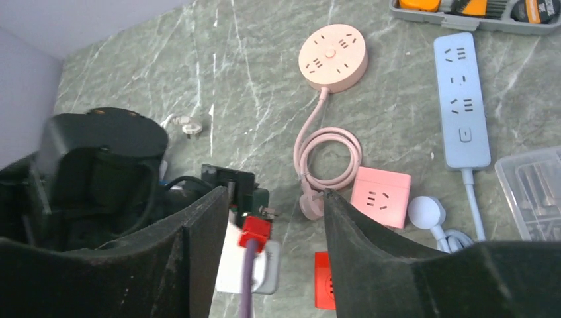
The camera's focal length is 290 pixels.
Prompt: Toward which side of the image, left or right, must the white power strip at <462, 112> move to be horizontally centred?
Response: left

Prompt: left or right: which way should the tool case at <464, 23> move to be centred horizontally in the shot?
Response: left

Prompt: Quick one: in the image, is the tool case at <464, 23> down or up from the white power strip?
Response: up

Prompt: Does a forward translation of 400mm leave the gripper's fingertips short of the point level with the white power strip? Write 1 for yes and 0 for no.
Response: 0

